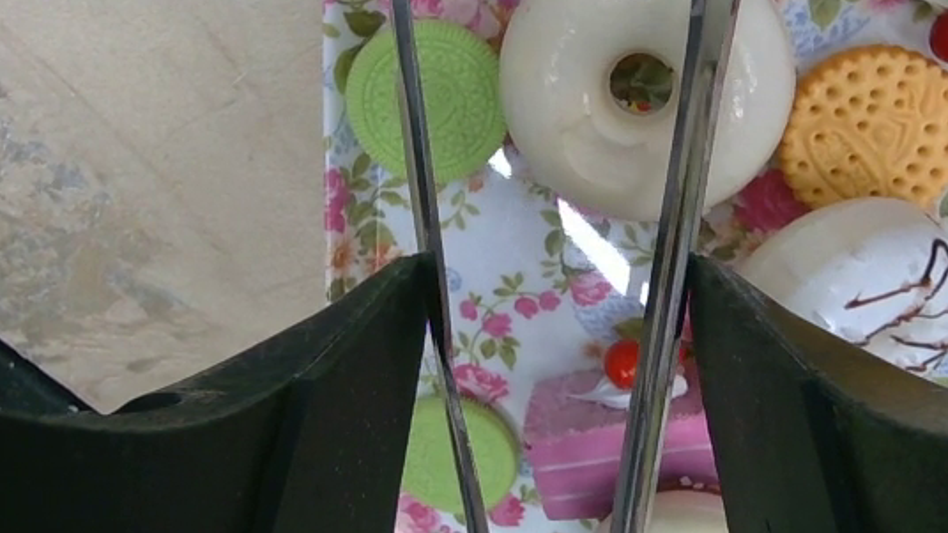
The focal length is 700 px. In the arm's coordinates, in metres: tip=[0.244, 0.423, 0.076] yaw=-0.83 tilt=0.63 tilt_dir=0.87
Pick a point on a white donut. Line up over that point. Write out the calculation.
White donut: at (563, 91)
Going straight down, the gripper lands at: (578, 203)
Error right in the image ≈ -0.002 m
Error up in the image ≈ 0.037 m
Image right, in the arm's axes = (cos(yaw), sin(yaw)) = (cos(-0.83), sin(-0.83)) = (0.675, -0.738)
Image up, in the arm's axes = (-sin(yaw), cos(yaw)) = (0.738, 0.675)
Move = error right * image right + error up * image up = -0.002 * (0.675, -0.738) + 0.037 * (0.738, 0.675) = (0.026, 0.026) m
Goal = tip + move = (0.244, 0.423) + (0.026, 0.026) = (0.270, 0.449) m
Distance to move = sqrt(0.026^2 + 0.026^2) = 0.037 m
Lined up before moving (within 0.02 m)? 0.037 >= 0.02, so no
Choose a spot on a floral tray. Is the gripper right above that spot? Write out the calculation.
Floral tray: at (515, 277)
Going straight down, the gripper lands at: (578, 203)
Error right in the image ≈ -0.019 m
Error up in the image ≈ -0.024 m
Image right, in the arm's axes = (cos(yaw), sin(yaw)) = (cos(-0.83), sin(-0.83)) = (0.675, -0.738)
Image up, in the arm's axes = (-sin(yaw), cos(yaw)) = (0.738, 0.675)
Move = error right * image right + error up * image up = -0.019 * (0.675, -0.738) + (-0.024) * (0.738, 0.675) = (-0.031, -0.002) m
Goal = tip + move = (0.244, 0.423) + (-0.031, -0.002) = (0.213, 0.421) m
Distance to move = sqrt((-0.031)^2 + (-0.002)^2) = 0.031 m
Lined up (within 0.02 m)? 0.031 >= 0.02, so no
